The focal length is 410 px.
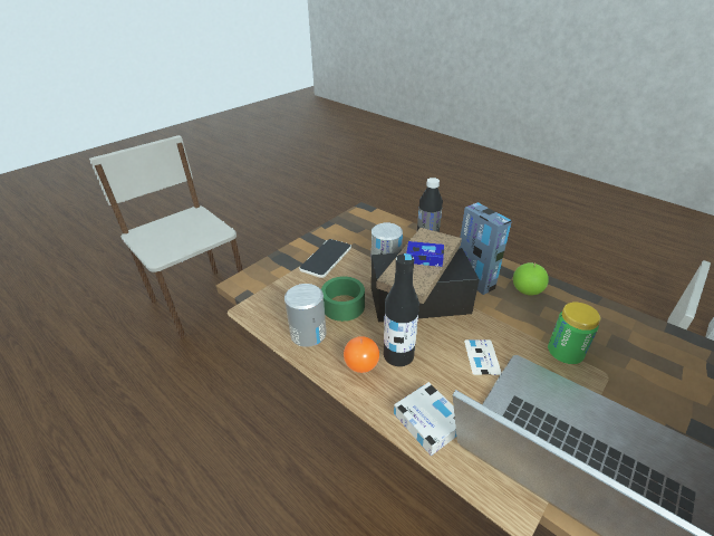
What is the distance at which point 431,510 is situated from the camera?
1.444m

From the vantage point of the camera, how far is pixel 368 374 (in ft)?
2.537

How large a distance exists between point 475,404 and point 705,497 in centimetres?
39.8

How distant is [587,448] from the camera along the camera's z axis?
2.094 ft

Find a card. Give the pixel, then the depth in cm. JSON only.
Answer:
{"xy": [482, 357], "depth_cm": 80.0}

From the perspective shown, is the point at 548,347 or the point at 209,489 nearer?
the point at 548,347

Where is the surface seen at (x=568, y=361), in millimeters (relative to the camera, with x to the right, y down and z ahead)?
(396, 174, 775)

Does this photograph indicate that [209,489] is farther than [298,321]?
Yes

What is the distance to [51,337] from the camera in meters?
2.138

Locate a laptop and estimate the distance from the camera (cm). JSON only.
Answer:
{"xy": [596, 442], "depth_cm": 64.5}

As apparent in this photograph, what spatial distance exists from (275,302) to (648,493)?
737 mm

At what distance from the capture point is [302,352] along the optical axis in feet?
2.689

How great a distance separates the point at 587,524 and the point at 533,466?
0.463 ft

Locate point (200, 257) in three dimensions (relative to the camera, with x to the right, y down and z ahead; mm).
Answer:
(-1020, -69, 2692)

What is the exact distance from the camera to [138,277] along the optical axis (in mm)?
2532

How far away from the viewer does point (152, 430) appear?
1708 mm

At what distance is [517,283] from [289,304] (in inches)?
20.17

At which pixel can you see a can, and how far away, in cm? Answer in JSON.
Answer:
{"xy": [306, 314], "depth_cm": 77.2}

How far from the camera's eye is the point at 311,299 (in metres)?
0.778
